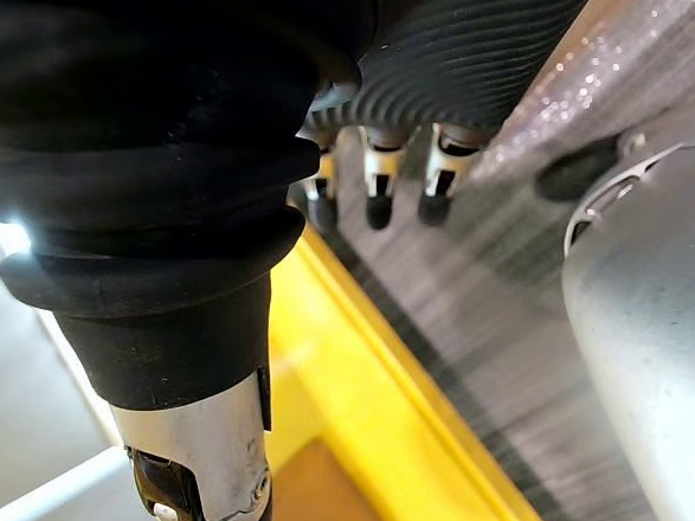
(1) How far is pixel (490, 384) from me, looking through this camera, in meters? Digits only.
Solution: 0.630
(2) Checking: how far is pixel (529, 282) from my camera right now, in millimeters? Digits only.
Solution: 574
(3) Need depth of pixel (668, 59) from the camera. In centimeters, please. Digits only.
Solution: 45.1
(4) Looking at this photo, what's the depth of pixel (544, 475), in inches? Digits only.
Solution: 24.4
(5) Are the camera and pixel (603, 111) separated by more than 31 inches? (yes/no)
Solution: no
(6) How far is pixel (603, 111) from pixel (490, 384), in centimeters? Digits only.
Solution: 44.1
